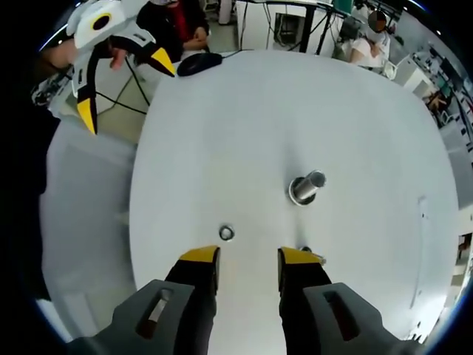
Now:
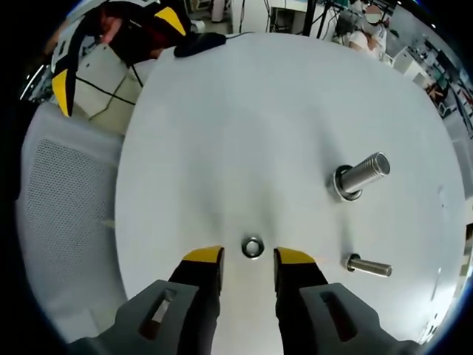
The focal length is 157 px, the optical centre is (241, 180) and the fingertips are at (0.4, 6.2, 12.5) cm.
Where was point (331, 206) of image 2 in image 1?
[287, 209]
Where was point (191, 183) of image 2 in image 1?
[186, 187]
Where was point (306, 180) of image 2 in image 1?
[269, 188]
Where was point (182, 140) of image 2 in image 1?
[182, 153]
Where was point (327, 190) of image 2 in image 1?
[286, 196]
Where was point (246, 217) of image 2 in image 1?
[222, 215]
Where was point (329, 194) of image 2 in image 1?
[287, 200]
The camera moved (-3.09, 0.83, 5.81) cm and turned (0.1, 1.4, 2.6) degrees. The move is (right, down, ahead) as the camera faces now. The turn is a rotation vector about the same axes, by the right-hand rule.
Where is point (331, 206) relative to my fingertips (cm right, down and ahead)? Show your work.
Same point in image 1: (287, 209)
Lens distortion: too large to triangulate
Depth ≈ 13.1 cm
Right of the camera ≈ 8.6 cm
Down from the camera ≈ 2.5 cm
From the fingertips = (right, down, depth) - fingertips = (8.6, 2.5, 13.1) - (0.4, 6.2, 12.5) = (8.2, -3.7, 0.6) cm
Would the fingertips close on that exact spot? no
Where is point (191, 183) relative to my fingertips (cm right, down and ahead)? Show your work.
Same point in image 1: (186, 187)
Lens distortion: small
Without the rotation = (186, 187) rotated by (-0.1, -1.4, -2.6) degrees = (182, 190)
Shift in x = 182 - 191 = -9 px, too small to triangulate
Depth ≈ 14.5 cm
Right of the camera ≈ -4.8 cm
Down from the camera ≈ 0.2 cm
From the fingertips = (right, down, depth) - fingertips = (-4.8, 0.2, 14.5) - (0.4, 6.2, 12.5) = (-5.2, -6.0, 2.0) cm
Would the fingertips close on that exact spot? no
